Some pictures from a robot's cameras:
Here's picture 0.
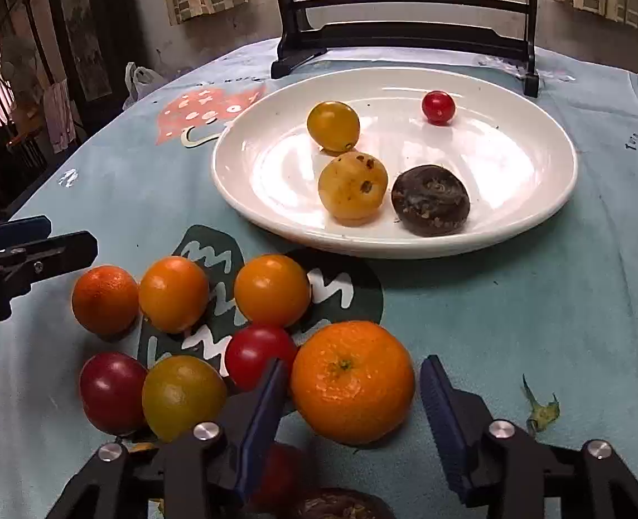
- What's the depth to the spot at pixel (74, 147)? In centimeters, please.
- 151.6cm
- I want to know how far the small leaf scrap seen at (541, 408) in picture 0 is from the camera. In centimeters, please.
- 10.5cm
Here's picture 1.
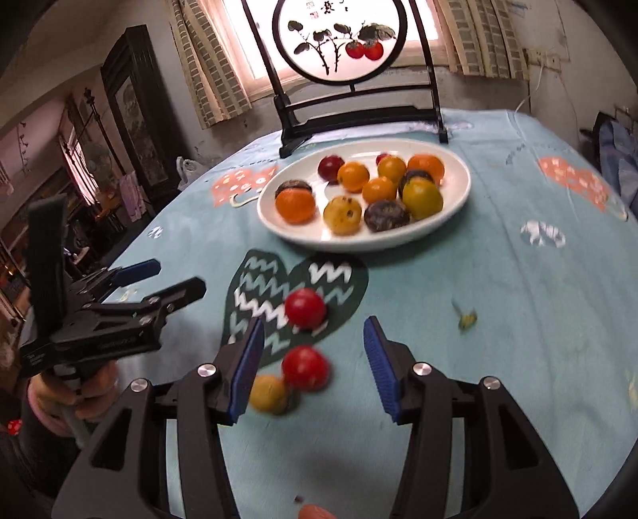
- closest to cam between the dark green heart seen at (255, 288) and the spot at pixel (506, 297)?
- The spot at pixel (506, 297)
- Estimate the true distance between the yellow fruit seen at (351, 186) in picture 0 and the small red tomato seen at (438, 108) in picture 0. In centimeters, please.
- 14.0cm
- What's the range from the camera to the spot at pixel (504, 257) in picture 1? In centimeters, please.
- 16.0cm
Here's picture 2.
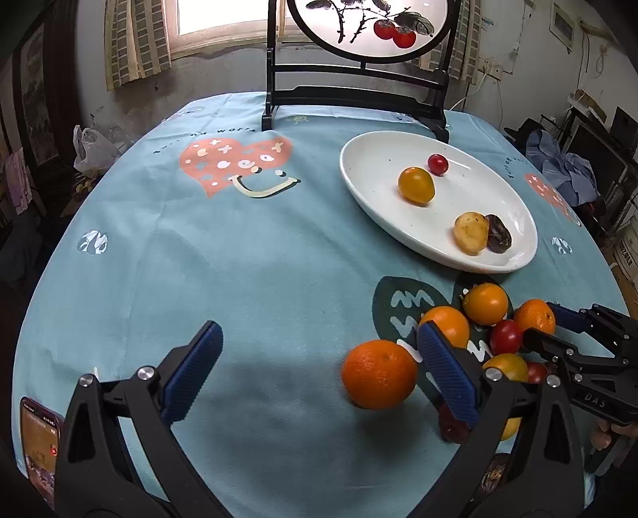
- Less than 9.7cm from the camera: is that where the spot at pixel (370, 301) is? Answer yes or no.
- No
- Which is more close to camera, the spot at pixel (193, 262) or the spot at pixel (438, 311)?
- The spot at pixel (438, 311)
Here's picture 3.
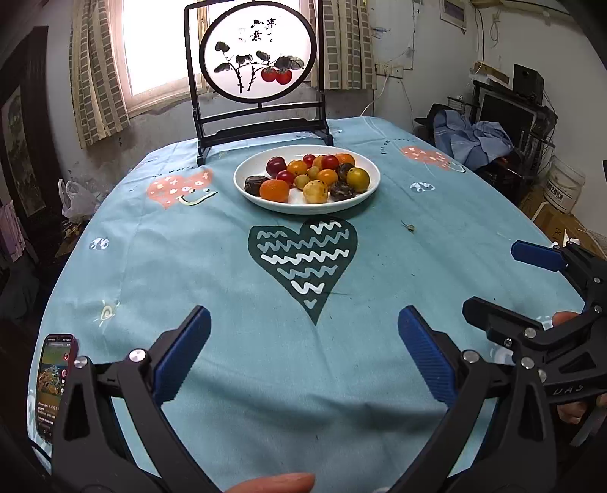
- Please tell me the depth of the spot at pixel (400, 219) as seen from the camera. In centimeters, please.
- 32.7cm
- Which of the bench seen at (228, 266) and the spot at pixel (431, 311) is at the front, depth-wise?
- The spot at pixel (431, 311)
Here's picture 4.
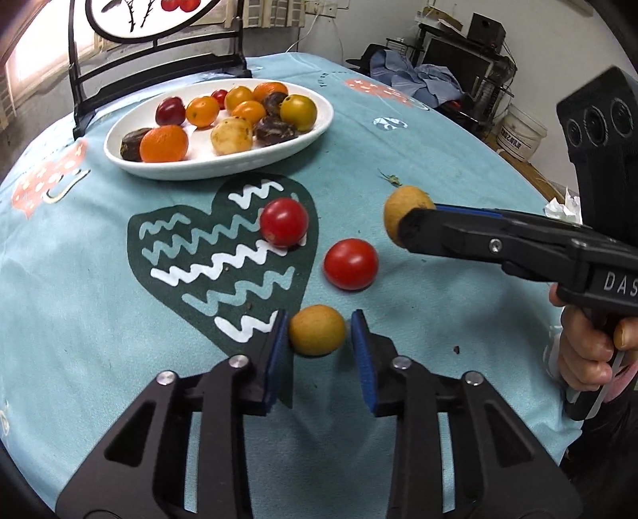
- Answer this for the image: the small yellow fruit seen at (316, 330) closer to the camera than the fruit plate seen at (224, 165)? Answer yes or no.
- Yes
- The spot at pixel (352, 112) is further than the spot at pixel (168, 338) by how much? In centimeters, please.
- 18.1cm
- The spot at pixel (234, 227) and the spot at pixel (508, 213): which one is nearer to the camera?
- The spot at pixel (508, 213)
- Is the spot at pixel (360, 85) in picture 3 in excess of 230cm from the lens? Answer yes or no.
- No
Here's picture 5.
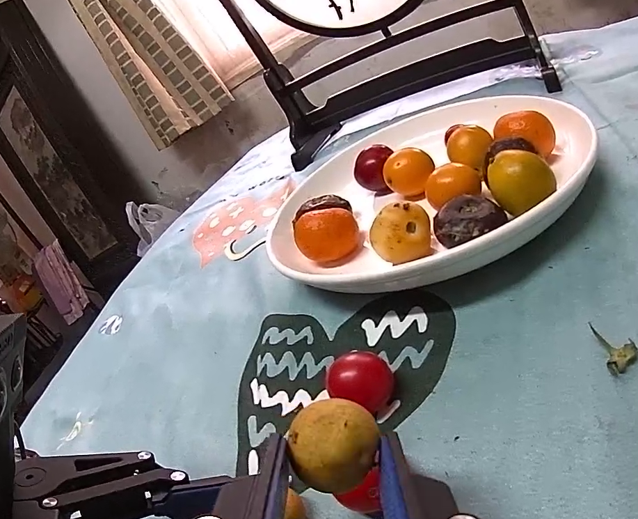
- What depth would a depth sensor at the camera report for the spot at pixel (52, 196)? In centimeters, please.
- 167.0cm
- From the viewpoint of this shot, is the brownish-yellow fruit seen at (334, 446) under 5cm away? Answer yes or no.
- No
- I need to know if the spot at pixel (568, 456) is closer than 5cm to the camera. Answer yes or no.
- No
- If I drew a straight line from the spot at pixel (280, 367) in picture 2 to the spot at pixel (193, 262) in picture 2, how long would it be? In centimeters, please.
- 11.3cm
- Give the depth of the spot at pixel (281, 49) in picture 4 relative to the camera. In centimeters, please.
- 85.4cm
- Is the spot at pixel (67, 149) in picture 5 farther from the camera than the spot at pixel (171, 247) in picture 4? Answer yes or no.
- Yes
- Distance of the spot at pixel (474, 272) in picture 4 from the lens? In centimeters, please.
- 16.3cm
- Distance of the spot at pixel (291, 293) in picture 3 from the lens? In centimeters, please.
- 24.3cm
